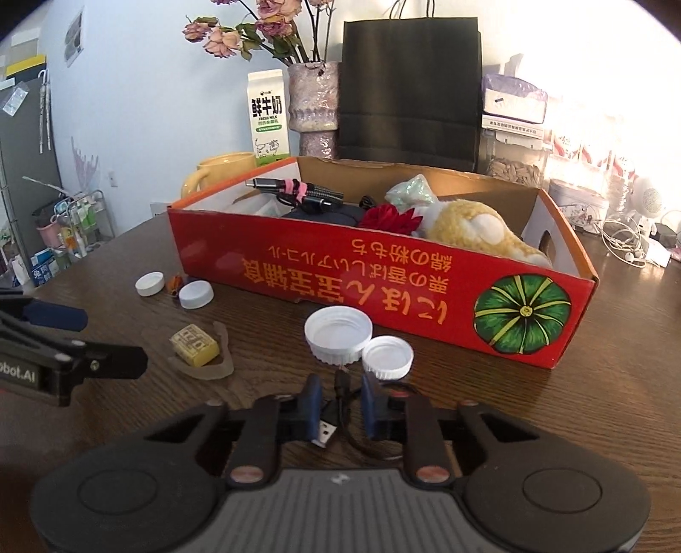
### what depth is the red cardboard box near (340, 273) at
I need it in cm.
20.2

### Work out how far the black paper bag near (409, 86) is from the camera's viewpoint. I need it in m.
0.436

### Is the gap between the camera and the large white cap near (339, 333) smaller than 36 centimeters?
yes

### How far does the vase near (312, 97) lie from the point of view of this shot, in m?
0.506

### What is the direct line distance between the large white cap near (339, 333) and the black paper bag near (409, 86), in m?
0.479

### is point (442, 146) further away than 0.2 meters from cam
yes

